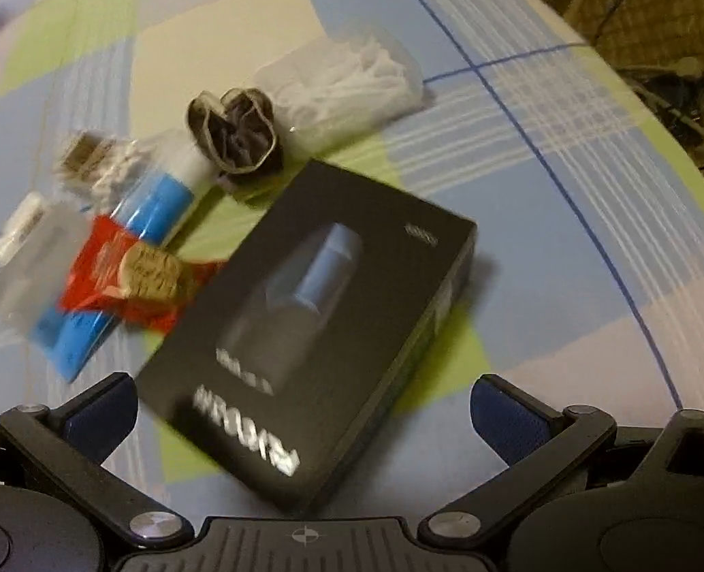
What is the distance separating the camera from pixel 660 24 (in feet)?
1.984

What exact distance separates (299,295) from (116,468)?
0.412 ft

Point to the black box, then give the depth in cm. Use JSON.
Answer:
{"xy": [320, 330], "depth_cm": 18.6}

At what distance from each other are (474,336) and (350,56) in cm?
17.5

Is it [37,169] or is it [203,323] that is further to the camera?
[37,169]

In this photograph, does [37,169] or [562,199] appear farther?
[37,169]

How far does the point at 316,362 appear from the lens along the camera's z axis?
0.592 feet

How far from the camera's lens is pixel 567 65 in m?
0.294

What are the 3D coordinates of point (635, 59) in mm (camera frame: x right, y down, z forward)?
(482, -362, 689)

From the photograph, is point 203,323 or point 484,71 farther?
point 484,71

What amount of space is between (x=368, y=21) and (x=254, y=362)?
26.9 centimetres

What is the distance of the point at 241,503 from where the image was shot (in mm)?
203

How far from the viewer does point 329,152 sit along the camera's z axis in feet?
0.929

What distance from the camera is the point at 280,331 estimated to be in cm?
18.7

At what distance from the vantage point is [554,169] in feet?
0.856

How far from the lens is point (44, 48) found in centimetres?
38.5

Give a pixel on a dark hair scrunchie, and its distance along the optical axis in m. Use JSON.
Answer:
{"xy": [238, 133], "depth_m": 0.242}

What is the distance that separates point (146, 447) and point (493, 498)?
197mm

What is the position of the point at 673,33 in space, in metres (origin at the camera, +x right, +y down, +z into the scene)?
(0.503, -0.369, 0.589)
